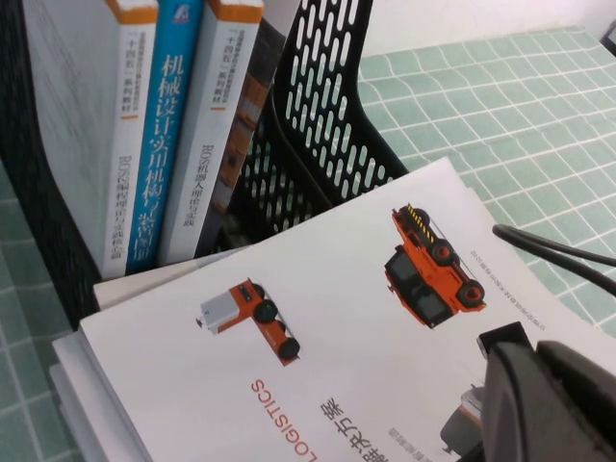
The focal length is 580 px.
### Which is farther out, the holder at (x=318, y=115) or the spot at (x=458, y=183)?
The more distant is the holder at (x=318, y=115).

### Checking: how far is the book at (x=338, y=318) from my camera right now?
Approximately 13.6 inches.

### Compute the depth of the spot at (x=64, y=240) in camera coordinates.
It's roughly 14.5 inches from the lens.

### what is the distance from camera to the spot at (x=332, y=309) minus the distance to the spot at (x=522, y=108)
About -15.6 inches.

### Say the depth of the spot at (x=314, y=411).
The depth is 12.2 inches.

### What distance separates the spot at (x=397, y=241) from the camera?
I'd say 15.4 inches.

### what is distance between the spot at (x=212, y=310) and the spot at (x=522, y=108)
About 22.3 inches apart.

